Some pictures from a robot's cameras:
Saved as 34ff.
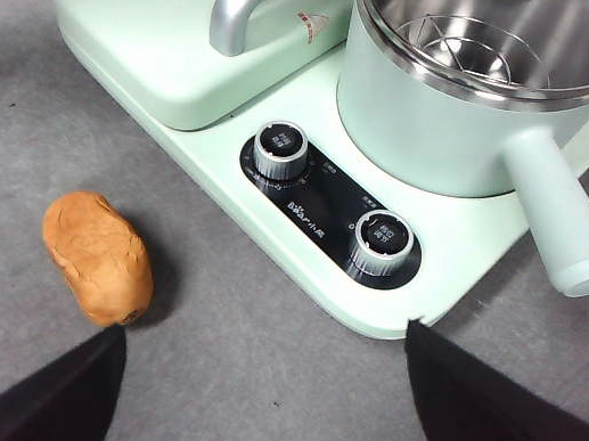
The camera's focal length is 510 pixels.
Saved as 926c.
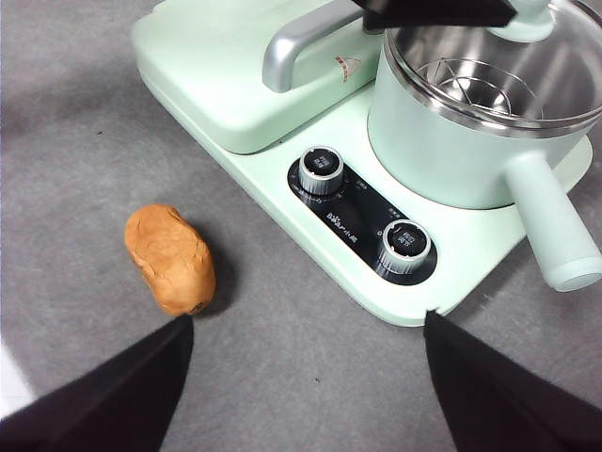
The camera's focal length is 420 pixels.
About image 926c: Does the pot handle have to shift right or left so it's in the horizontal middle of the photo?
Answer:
Left
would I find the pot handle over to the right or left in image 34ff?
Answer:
Right
